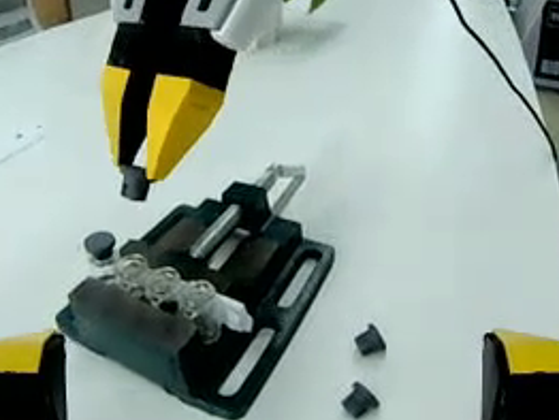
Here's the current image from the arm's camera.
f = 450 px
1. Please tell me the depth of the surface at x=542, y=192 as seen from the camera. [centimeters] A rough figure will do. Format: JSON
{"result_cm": 39}
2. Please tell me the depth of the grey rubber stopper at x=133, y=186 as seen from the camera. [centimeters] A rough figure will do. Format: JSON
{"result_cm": 20}
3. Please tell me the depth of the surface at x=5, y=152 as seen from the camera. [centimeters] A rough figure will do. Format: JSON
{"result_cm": 47}
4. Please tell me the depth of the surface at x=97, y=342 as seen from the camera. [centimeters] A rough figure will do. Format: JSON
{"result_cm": 24}
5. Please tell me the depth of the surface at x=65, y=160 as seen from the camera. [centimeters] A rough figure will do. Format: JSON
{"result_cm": 45}
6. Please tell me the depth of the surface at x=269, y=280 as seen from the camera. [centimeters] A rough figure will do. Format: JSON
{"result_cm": 29}
